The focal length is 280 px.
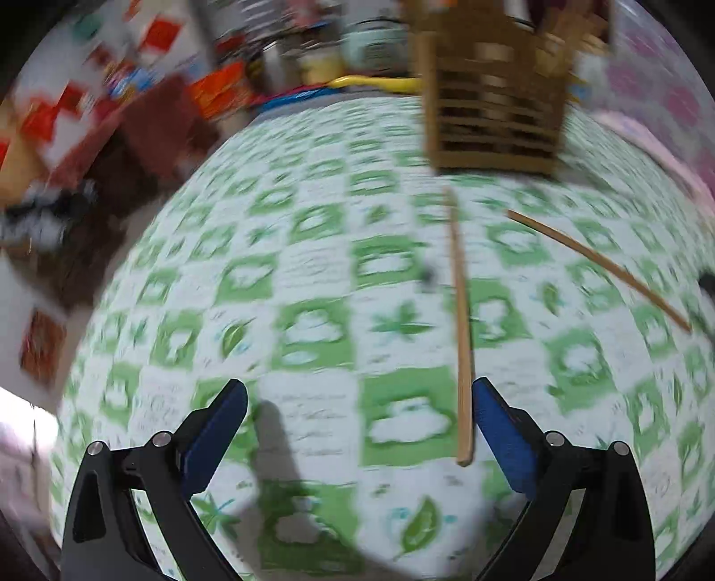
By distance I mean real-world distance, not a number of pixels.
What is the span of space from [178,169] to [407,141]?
1.80m

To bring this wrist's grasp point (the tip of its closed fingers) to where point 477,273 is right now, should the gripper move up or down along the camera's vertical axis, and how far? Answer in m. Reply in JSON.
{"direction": "up", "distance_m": 0.053}

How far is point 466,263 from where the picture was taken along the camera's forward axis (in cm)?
15.9

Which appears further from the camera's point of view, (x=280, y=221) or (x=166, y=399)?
(x=280, y=221)

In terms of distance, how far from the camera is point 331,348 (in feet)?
0.45

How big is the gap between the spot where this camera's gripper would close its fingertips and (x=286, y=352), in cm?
3.9

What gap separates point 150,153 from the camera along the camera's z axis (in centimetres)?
103.5

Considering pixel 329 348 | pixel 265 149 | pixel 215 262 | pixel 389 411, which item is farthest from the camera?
pixel 265 149

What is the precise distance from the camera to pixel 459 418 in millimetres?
106

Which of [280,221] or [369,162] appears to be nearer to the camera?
[280,221]

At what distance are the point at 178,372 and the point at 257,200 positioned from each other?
0.17 m

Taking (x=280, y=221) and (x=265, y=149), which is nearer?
(x=280, y=221)

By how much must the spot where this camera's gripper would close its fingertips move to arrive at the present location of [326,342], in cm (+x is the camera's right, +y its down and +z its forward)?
(-1.6, -1.6, 0.8)

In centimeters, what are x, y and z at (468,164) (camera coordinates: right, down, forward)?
(10.2, -13.1, 21.9)

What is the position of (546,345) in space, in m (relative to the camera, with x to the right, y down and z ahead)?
(0.099, 0.022, 0.120)

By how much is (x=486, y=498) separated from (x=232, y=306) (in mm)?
171

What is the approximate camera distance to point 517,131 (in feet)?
0.61

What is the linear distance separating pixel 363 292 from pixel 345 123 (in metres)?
0.34

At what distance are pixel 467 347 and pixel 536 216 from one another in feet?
0.46

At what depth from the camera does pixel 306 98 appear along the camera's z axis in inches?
28.11

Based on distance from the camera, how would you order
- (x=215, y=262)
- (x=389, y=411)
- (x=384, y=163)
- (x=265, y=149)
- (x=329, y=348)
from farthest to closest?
(x=265, y=149)
(x=384, y=163)
(x=215, y=262)
(x=329, y=348)
(x=389, y=411)

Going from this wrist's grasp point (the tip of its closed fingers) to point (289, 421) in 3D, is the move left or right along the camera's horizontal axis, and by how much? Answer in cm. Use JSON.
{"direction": "left", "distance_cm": 3.1}

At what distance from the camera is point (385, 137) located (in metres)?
0.29

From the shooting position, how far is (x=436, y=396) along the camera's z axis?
4.50 inches

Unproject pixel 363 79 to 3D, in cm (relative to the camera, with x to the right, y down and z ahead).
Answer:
(1.2, -59.3, 54.5)

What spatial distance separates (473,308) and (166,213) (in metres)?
0.35

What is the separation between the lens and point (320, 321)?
14.6 centimetres
